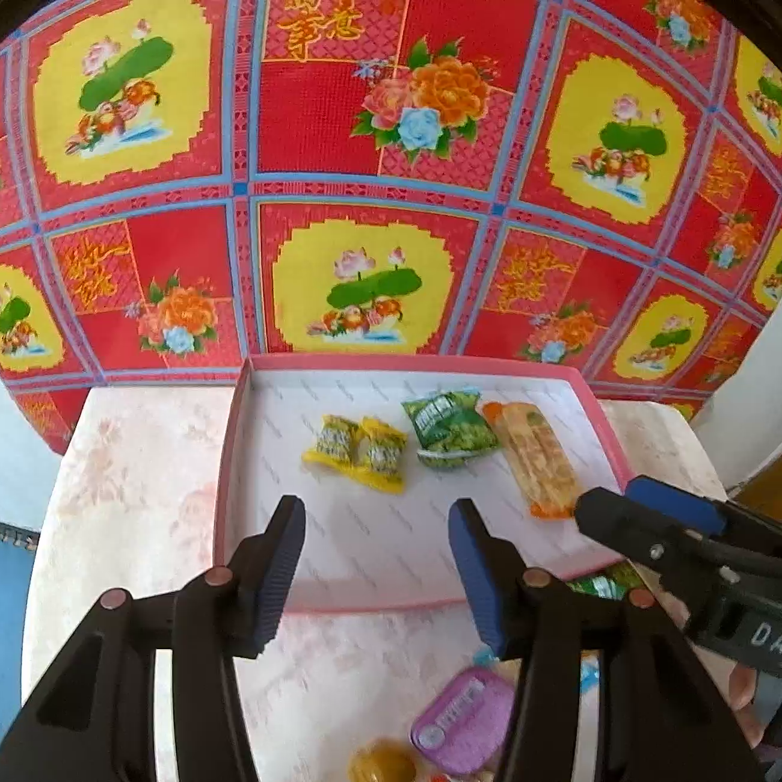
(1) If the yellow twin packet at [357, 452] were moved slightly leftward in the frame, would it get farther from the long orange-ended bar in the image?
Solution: Yes.
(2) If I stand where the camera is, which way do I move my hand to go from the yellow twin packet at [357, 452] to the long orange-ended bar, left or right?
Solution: Right.
